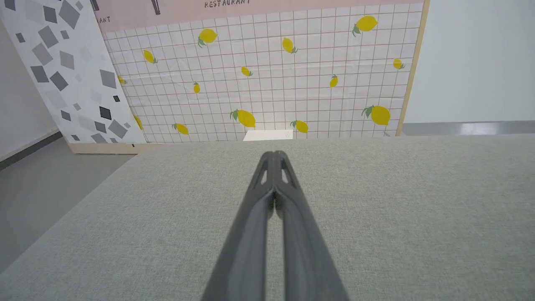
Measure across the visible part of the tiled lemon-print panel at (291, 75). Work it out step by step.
Real span ≈ 128.8 cm
Edges: (122, 87), (410, 68)
Apparent span = √((410 - 122)² + (87 - 68)²) = 289 px
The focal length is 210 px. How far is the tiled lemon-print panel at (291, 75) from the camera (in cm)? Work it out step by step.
Depth = focal length × real span / apparent span = 210 × 128.8 / 289 = 93.6 cm
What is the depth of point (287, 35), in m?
0.792
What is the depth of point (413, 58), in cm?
77.2
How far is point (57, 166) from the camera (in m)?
1.196
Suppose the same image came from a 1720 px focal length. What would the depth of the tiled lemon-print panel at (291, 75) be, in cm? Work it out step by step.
Depth = focal length × real span / apparent span = 1720 × 128.8 / 289 = 766.6 cm
